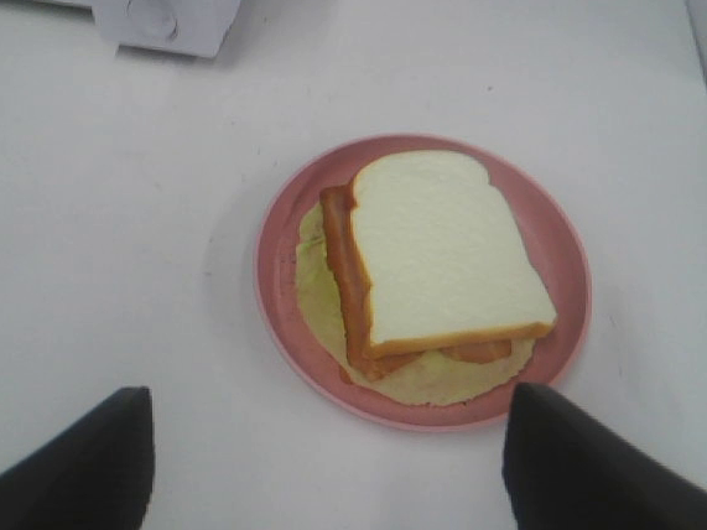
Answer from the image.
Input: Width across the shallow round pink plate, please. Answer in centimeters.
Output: Maybe 20 cm.
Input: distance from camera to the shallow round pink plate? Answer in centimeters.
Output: The depth is 40 cm.
